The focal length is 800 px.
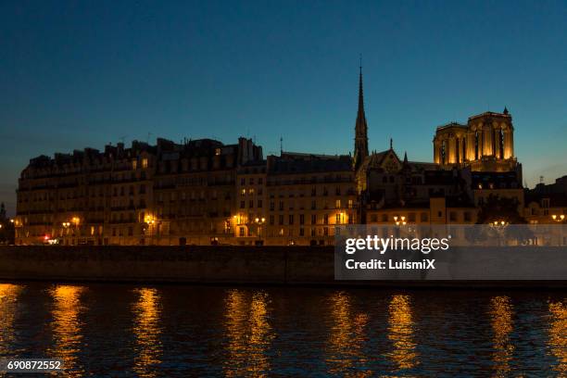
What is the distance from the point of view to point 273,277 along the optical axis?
63906mm

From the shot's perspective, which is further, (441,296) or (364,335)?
(441,296)

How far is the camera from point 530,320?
4188cm

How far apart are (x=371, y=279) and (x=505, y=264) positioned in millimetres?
10186

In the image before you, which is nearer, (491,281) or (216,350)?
(216,350)

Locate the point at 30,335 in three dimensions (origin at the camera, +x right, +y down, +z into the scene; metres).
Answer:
(-11.65, 6.75, 36.84)

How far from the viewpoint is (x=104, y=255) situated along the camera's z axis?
70438mm

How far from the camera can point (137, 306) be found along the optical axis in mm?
49062

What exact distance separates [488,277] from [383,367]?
33220mm

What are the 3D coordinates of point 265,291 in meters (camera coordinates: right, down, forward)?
(-1.34, 7.58, 59.31)

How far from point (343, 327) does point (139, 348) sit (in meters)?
10.7

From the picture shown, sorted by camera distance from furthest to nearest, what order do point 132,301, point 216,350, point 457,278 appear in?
point 457,278
point 132,301
point 216,350

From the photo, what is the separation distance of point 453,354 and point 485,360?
1.55 metres

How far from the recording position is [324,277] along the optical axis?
62781mm

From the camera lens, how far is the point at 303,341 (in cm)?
3528

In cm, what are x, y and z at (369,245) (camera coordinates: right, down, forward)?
(715, 467, 6681)

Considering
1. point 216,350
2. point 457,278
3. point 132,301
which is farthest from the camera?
point 457,278

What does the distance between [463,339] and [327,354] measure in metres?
7.26

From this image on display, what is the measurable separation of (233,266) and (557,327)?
3128 cm

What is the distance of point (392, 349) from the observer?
33.5m

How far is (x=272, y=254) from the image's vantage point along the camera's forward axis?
210 ft

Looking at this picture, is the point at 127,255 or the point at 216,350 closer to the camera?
the point at 216,350

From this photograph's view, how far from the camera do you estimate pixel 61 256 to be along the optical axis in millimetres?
72312
